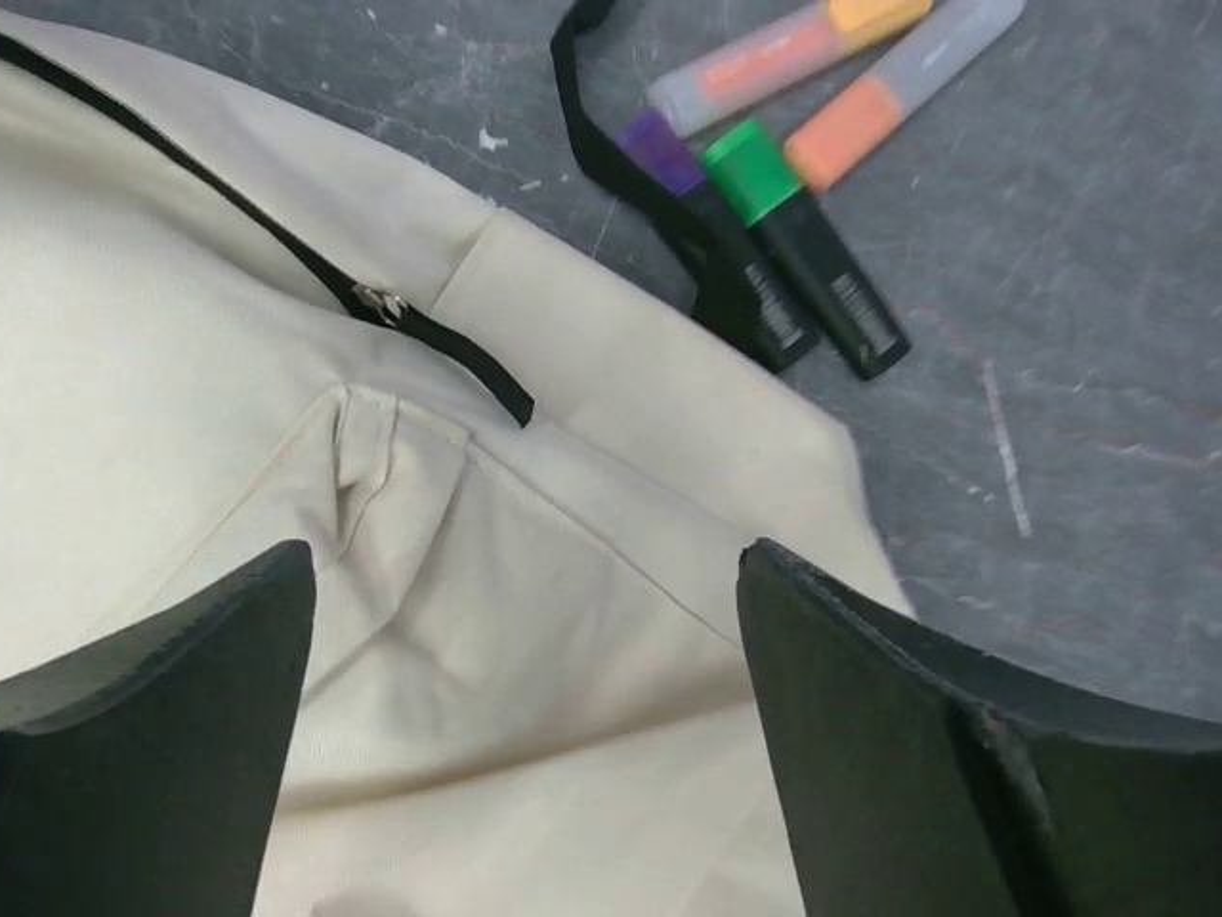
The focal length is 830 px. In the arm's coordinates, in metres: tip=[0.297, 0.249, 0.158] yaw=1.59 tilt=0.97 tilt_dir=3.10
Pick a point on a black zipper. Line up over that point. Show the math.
Black zipper: pixel (379, 306)
Going straight down, the gripper lands at: (507, 545)
Gap right in the image ≈ -0.035 m
Gap up in the image ≈ 0.065 m
Image right, in the arm's axes = (cos(yaw), sin(yaw)) = (cos(1.59), sin(1.59)) = (-0.019, 1.000)
Image up, in the arm's axes = (-sin(yaw), cos(yaw)) = (-1.000, -0.019)
Move = gap right × image right + gap up × image up = -0.035 × (-0.019, 1.000) + 0.065 × (-1.000, -0.019) = (-0.064, -0.036) m
New position = tip + move = (0.297, 0.249) + (-0.064, -0.036) = (0.233, 0.213) m
Distance to move = √((-0.064)² + (-0.036)²) = 0.073 m
Already lined up (within 0.02 m)? 0.073 ≥ 0.02, so no
